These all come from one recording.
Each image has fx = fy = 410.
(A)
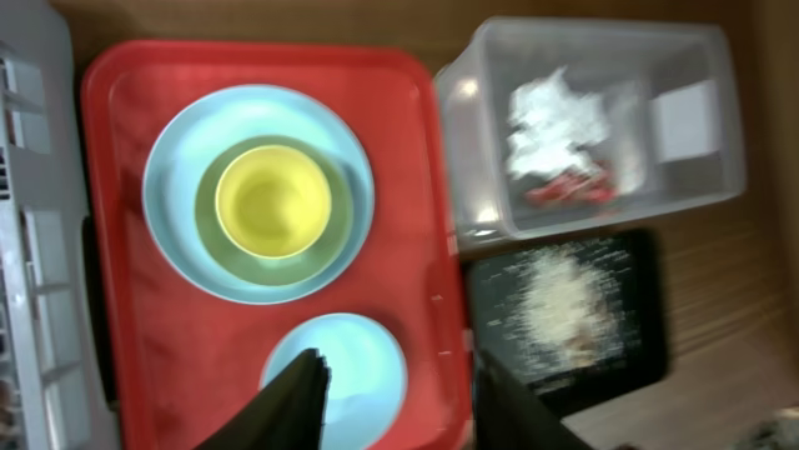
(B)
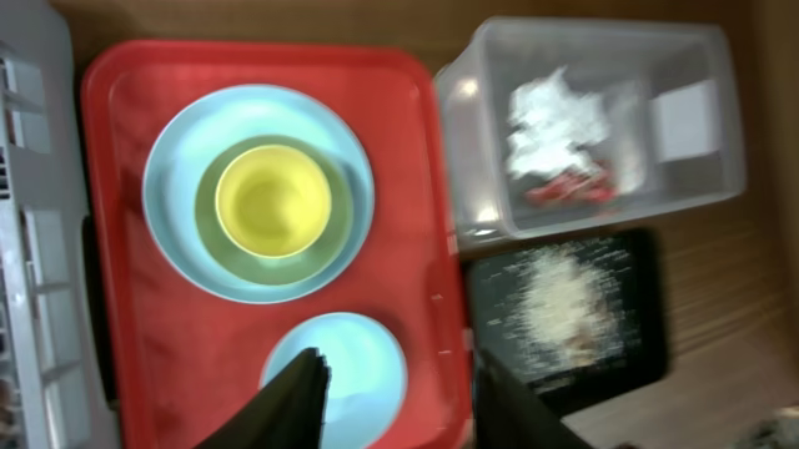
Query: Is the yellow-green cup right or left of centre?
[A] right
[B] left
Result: B
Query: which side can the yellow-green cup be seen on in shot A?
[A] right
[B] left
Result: B
